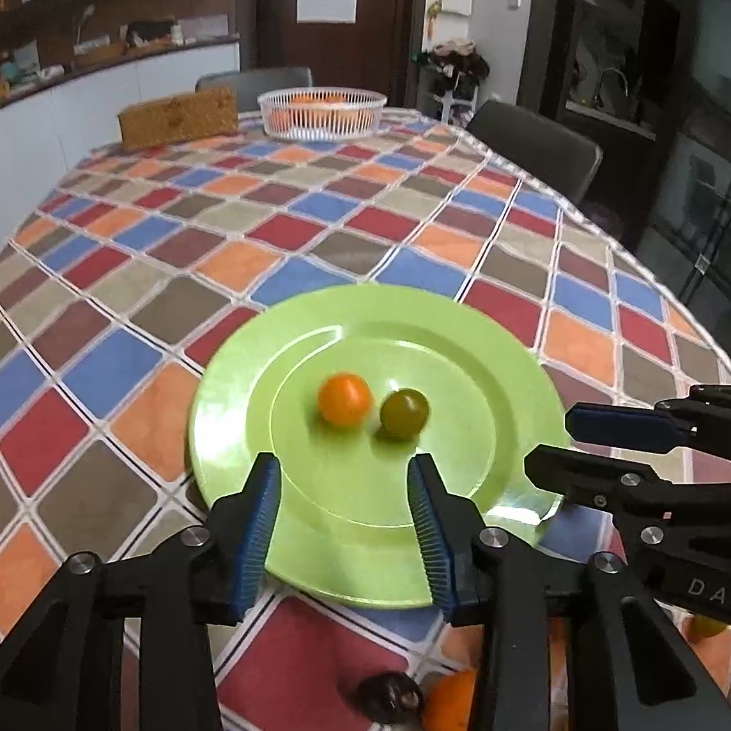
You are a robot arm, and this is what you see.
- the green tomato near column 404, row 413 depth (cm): 21
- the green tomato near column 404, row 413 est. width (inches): 1
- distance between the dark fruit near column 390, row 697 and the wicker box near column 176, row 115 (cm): 90
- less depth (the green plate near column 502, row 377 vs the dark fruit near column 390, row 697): dark fruit
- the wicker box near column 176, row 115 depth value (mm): 634
